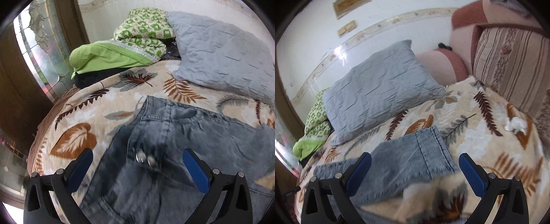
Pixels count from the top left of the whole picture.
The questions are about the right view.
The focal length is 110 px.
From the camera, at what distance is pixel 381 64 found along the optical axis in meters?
0.440

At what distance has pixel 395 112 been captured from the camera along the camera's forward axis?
45.1 centimetres

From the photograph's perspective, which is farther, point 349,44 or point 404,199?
point 349,44

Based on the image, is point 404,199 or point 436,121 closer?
point 404,199

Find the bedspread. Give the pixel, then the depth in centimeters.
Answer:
(490, 137), 22.4 centimeters

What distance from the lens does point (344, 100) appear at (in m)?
0.447

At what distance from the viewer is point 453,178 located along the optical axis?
19.4cm

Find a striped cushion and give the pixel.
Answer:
[512, 65]

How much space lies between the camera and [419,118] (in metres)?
0.399

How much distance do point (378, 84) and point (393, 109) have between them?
0.431 feet

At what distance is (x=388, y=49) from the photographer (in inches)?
17.45

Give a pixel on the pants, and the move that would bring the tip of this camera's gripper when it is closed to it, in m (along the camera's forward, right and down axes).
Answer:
(412, 155), offset (0.128, -0.005, 0.048)

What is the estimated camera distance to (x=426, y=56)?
556 millimetres

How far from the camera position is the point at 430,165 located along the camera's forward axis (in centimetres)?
21.4

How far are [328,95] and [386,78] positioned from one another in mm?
385

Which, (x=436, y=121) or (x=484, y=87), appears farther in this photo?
(x=484, y=87)

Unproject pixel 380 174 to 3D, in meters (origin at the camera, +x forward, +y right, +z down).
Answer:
(0.235, -0.087, 0.133)

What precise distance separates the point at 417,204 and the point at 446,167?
0.324 feet

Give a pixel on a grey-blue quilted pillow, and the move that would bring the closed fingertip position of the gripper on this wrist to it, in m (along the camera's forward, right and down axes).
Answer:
(381, 87), offset (0.298, -0.143, -0.182)

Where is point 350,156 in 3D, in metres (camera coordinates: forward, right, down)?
(0.363, -0.264, 0.143)

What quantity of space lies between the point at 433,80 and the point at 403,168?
36.6cm
